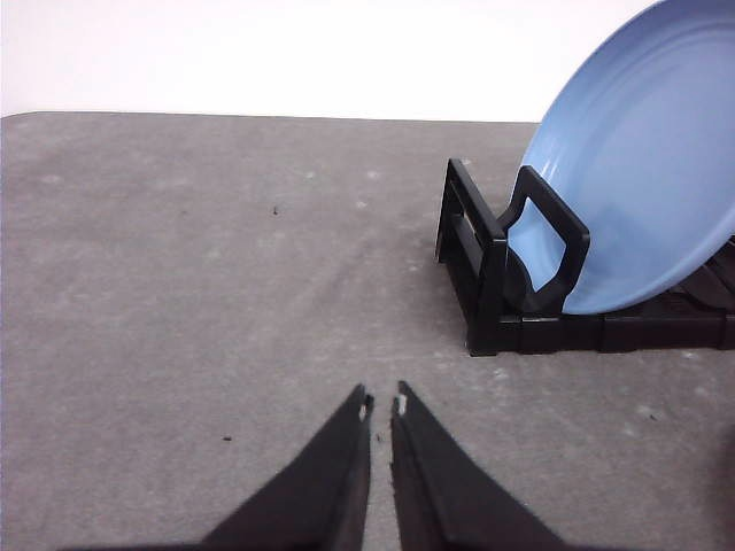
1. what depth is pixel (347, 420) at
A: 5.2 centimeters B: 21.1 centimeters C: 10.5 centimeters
C
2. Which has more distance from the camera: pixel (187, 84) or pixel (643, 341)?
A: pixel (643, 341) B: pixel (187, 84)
B
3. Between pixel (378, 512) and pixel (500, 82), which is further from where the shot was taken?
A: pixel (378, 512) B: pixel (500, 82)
B
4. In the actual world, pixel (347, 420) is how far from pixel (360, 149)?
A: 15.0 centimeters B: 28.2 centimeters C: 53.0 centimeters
C
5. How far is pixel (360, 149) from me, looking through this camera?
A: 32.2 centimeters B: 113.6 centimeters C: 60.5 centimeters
C
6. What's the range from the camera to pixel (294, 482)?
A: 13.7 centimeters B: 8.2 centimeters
B
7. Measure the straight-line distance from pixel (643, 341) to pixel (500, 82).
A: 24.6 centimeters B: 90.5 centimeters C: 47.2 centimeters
C
